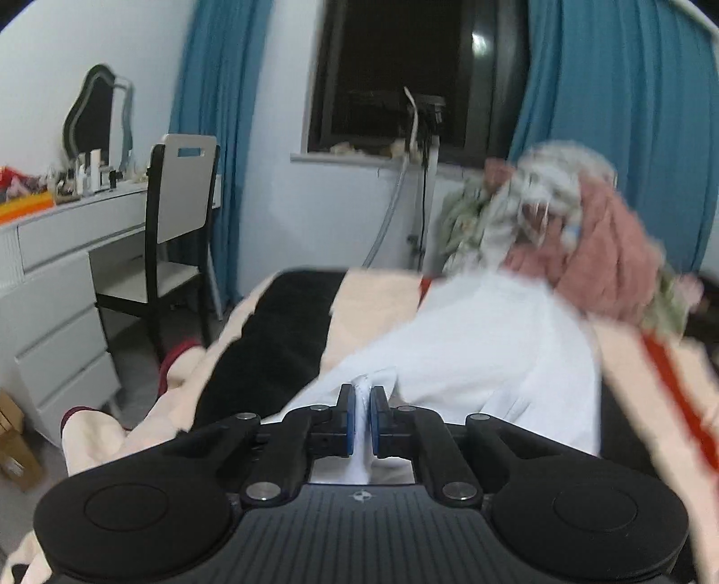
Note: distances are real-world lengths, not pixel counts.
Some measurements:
Now find how far point (142, 358) is from point (199, 288). Approx. 1.4 ft.
Now find how far point (351, 272) is from point (457, 165). Approx. 4.0 ft.
Now find how far point (340, 319) is from point (84, 288). Approx. 2.9 ft.
Estimate depth: point (351, 272). Approx. 1.7 ft.
